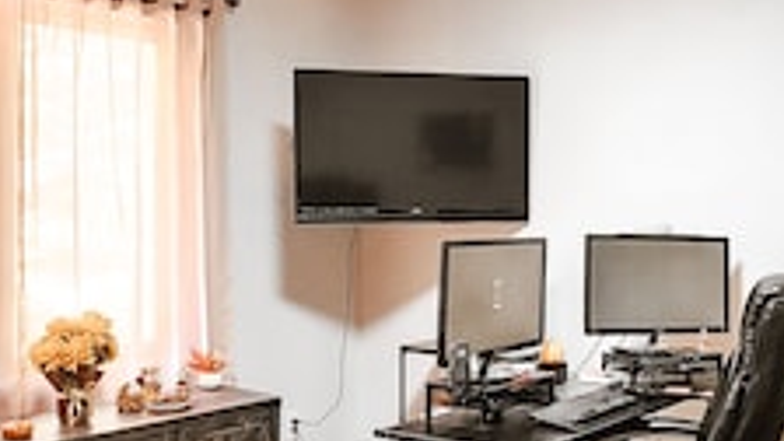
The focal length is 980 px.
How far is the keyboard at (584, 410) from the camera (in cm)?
312.7
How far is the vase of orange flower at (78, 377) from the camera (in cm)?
316.0
